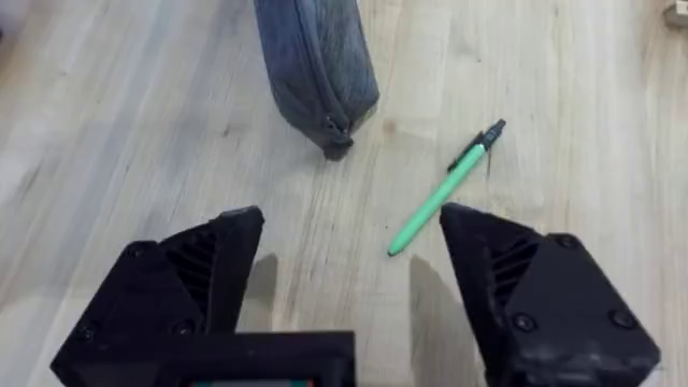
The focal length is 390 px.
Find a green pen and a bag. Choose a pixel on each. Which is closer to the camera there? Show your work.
Green pen: pixel (443, 191), depth ≈ 29.8 cm
Bag: pixel (313, 58), depth ≈ 24.5 cm
Comparison: 24.5 < 29.8
Closer to the camera: bag
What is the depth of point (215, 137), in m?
0.30
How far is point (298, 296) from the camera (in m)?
0.27
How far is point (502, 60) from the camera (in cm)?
35.0
